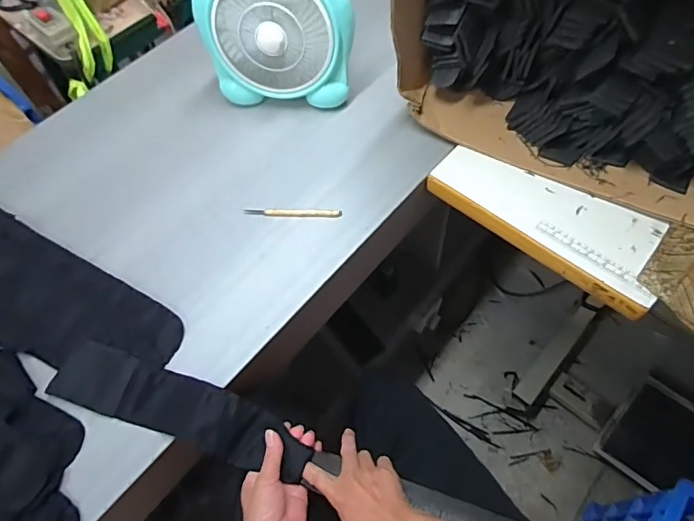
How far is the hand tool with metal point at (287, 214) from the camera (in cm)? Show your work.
Opposite edges: (245, 213), (342, 213)
Real size ≈ 14.8 cm
Apparent size = 342 - 245 = 97 px
Focal length ≈ 480 px
Distance from the camera = focal length * real size / apparent size = 480 * 14.8 / 97 = 73.2 cm
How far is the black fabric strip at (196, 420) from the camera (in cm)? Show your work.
Opposite edges: (63, 363), (309, 458)
Real size ≈ 31.9 cm
Apparent size = sqrt((309 - 63)^2 + (458 - 363)^2) = 264 px
Distance from the camera = focal length * real size / apparent size = 480 * 31.9 / 264 = 58.0 cm
